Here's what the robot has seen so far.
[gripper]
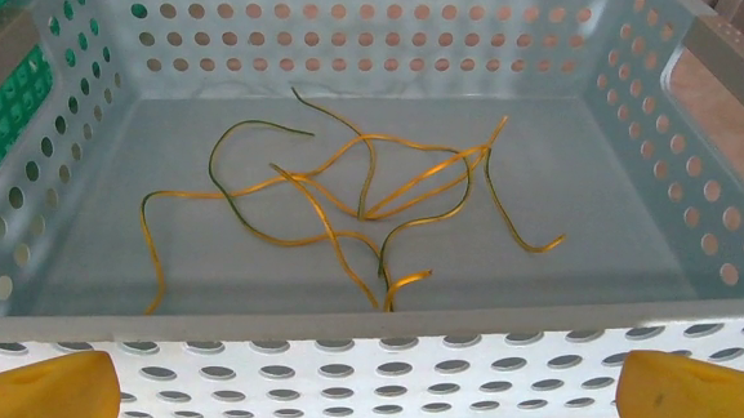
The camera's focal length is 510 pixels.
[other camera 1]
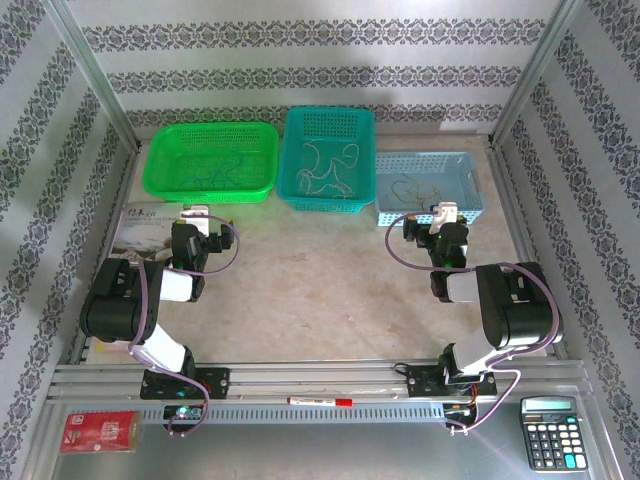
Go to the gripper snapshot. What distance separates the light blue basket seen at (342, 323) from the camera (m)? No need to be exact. roughly 0.11m
